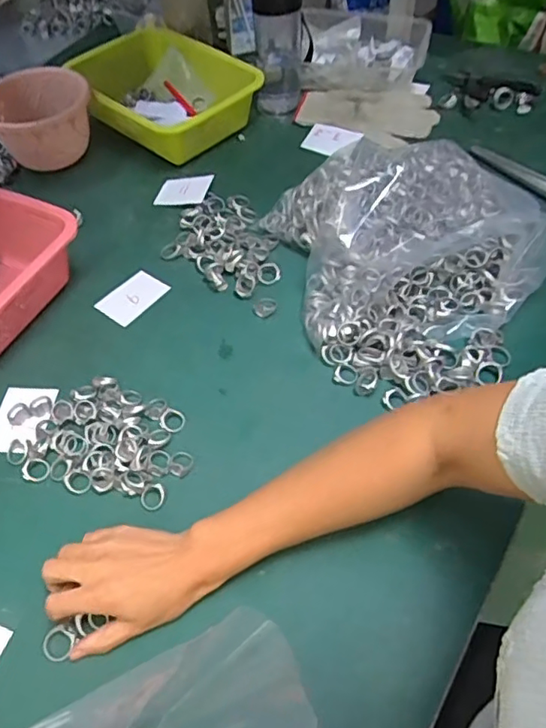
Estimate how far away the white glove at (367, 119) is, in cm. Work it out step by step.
Endpoints: (295, 122), (439, 114)
Physical size ≈ 21.2 cm
Size in pixels = √((439 - 295)² + (122 - 114)²) = 144 px
Focal length ≈ 580 px
Distance = focal length · physical size / size in pixels = 580 · 21.2 / 144 = 85.4 cm
